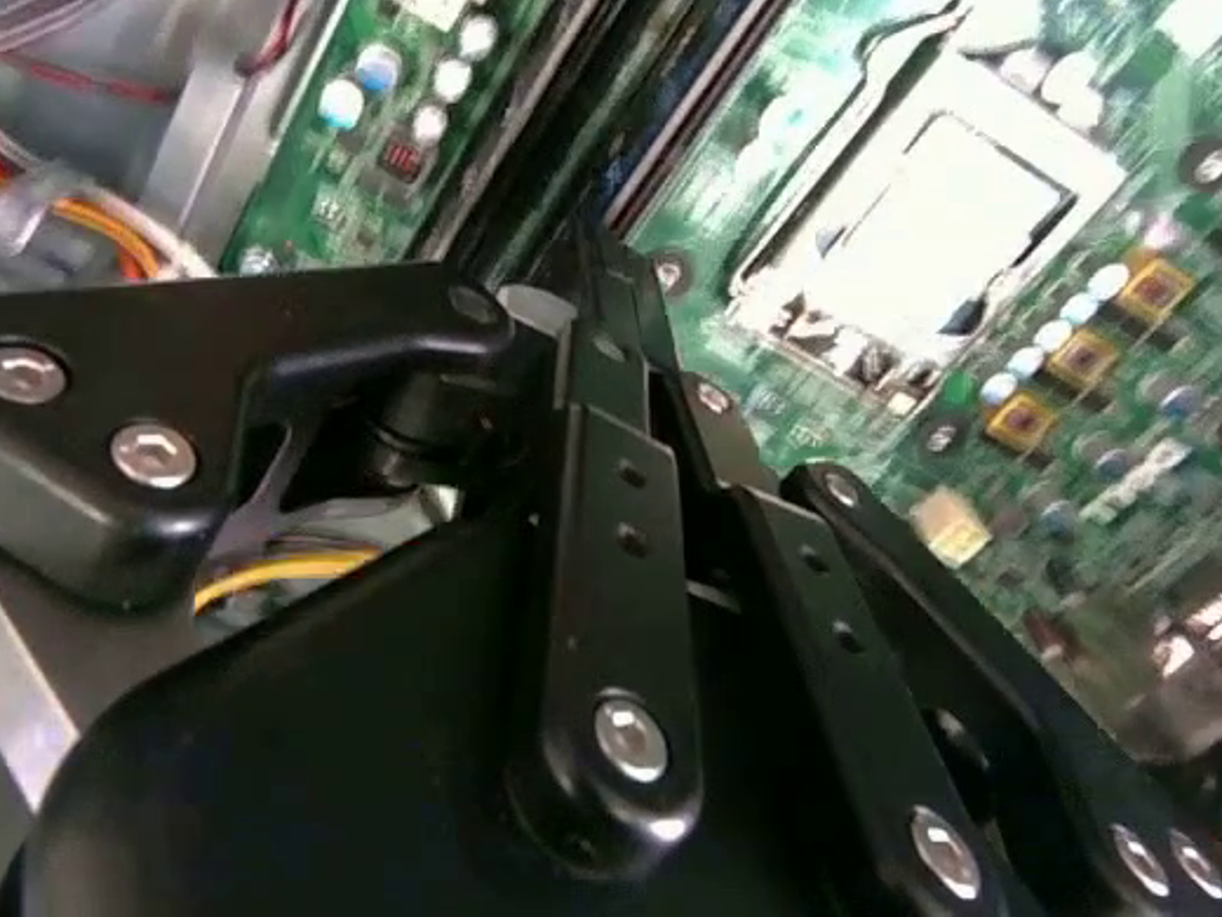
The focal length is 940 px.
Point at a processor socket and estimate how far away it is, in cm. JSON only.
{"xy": [943, 186], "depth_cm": 17.6}
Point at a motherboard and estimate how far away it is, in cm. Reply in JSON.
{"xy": [964, 236], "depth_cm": 18.0}
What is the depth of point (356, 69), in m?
0.170
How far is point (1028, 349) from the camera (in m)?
0.191
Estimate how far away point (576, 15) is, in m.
0.157
